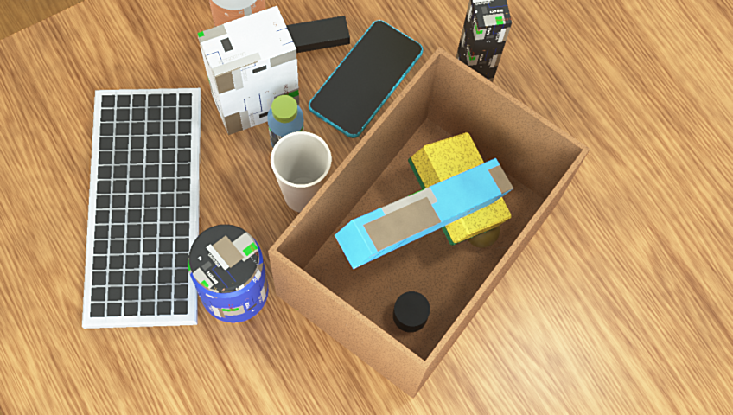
need distance the cup at (301,167) to the box at (422,213)
A. 428 millimeters
B. 230 millimeters
C. 66 millimeters
D. 123 millimeters
B
need distance the keyboard at (143,208) to the cap at (411,311)
A. 343 millimeters
B. 78 millimeters
C. 163 millimeters
D. 720 millimeters
A
need distance the spot at (210,98) to the spot at (399,270)
A. 179 millimeters
B. 99 millimeters
C. 591 millimeters
D. 325 millimeters
D
need distance the spot at (239,327) to the spot at (293,203)
A. 90 millimeters
B. 274 millimeters
C. 157 millimeters
D. 52 millimeters
C
